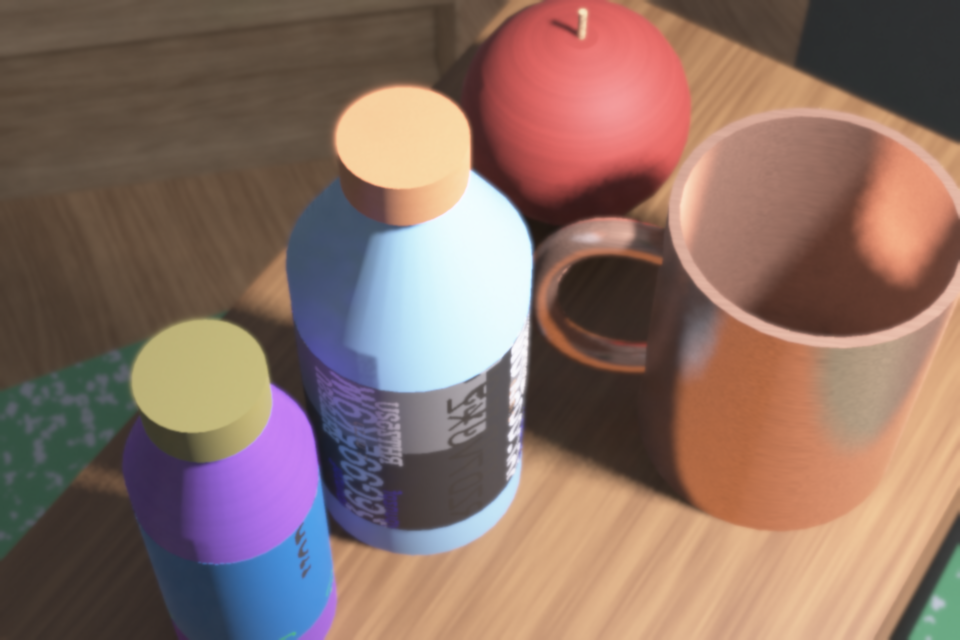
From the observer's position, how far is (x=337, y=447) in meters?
0.440

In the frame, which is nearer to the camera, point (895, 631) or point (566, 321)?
point (566, 321)

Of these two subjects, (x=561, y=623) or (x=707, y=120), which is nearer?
(x=561, y=623)

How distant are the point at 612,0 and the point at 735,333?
0.225 metres

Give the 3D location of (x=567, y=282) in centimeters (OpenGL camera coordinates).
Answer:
(2.8, 1.2, -53.0)

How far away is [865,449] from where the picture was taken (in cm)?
45.1

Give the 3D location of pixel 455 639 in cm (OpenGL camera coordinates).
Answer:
(-0.7, -8.8, -46.1)

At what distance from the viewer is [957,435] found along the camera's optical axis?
49.9 cm

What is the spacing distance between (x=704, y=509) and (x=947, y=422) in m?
0.082

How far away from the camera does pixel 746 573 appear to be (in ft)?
1.551

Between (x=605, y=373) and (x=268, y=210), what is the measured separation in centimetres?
179.7

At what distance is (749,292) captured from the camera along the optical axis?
20.08 inches

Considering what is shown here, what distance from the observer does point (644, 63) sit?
1.639 ft

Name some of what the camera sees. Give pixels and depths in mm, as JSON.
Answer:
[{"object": "bottle", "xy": [227, 490], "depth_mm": 380}]

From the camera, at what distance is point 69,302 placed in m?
2.180

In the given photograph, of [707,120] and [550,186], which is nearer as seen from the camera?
[550,186]

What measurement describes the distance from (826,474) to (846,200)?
0.253 feet

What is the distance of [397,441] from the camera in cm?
42.3
